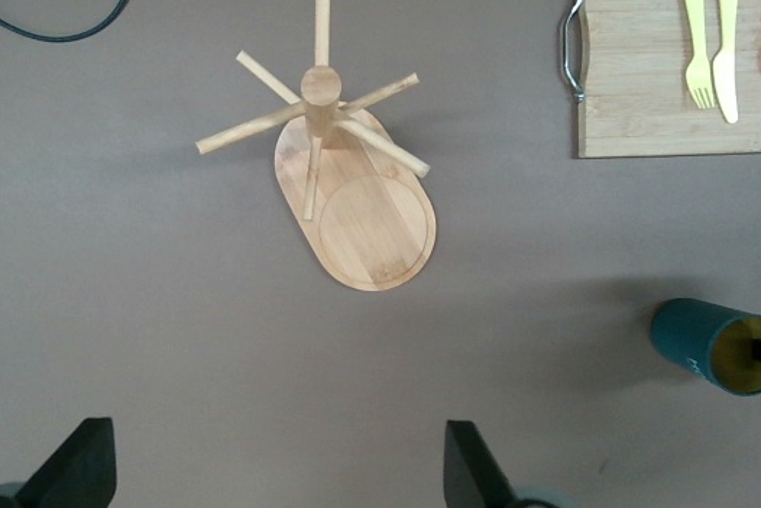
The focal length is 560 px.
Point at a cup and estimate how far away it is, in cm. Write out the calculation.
Pixel: (722, 343)
Opposite edges: (705, 378), (723, 308)
Size in the image = √((723 - 705)² + (378 - 308)²) = 72 px
Physical size ≈ 7.3 cm
Depth = focal length · physical size / size in the image = 560 · 7.3 / 72 = 56.8 cm
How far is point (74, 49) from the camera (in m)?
0.615
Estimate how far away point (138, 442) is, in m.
0.647
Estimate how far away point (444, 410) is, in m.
0.646
